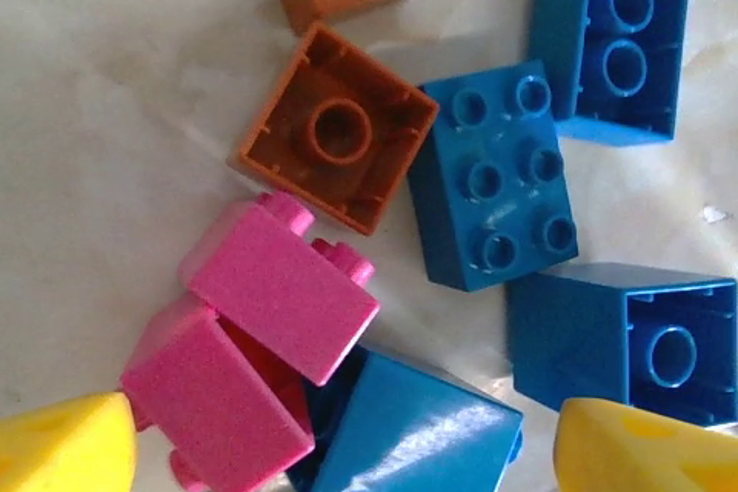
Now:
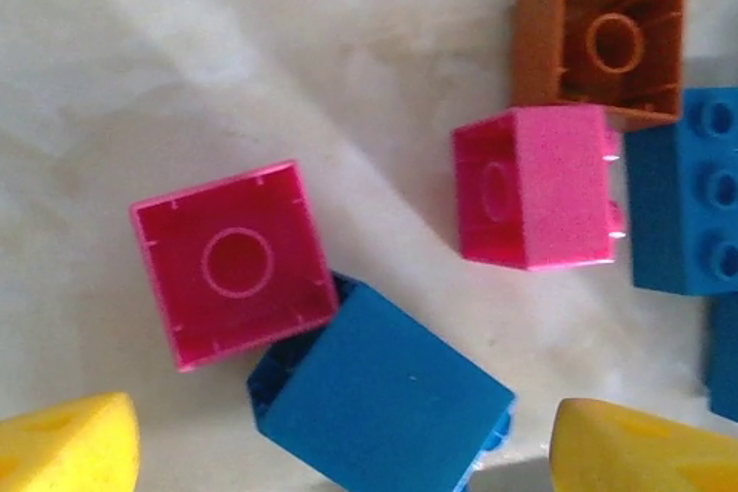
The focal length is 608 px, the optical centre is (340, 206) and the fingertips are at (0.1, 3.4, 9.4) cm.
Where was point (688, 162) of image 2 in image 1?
[448, 159]
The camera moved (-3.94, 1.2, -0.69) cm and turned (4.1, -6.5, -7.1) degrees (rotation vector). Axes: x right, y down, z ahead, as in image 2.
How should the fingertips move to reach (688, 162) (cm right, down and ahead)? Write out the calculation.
Match in image 1: (448, 159)
Lens distortion: small
With the camera's turn undone = (448, 159) rotated by (-4.1, 6.5, 7.1) degrees = (523, 220)
Disparity in x = 523 - 688 = -165 px
Pixels from centre = 523 - 340 = 183 px
Depth = (focal length * move right - pixels from centre * move ahead) / disparity = (608 * (-3.94) - 183 * (-0.69)) / (-165) = (-2395.52 - (-126.27)) / (-165) = -2269.25 / (-165) = 13.8 cm
Right of the camera = (x - centre x) * depth / focal length = (688 - 340) * 13.8 / 608 = 7.9 cm
Down from the camera = (y - centre y) * depth / focal length = (162 - 206) * 13.8 / 608 = -1.0 cm
Offset = (right, down, depth) - fingertips = (7.9, -1.0, 13.8) - (0.1, 3.4, 9.4) = (7.8, -4.4, 4.4) cm
Between the fingers? no
